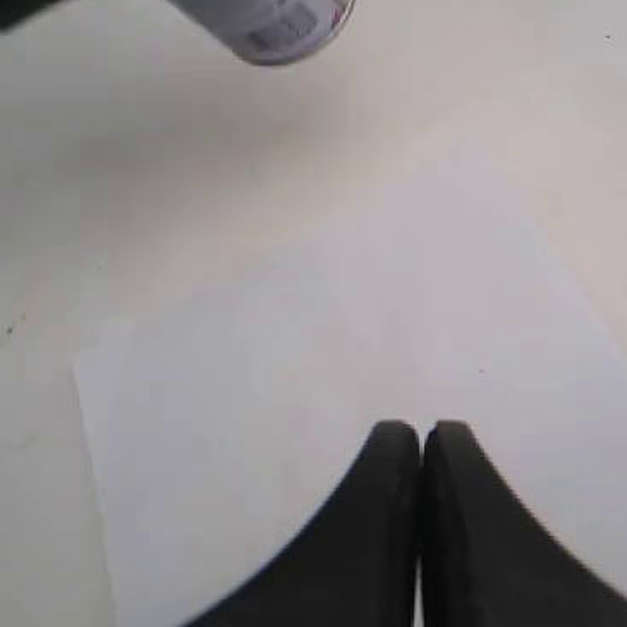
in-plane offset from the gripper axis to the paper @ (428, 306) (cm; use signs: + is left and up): -0.9, -5.9
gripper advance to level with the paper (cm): 23.4
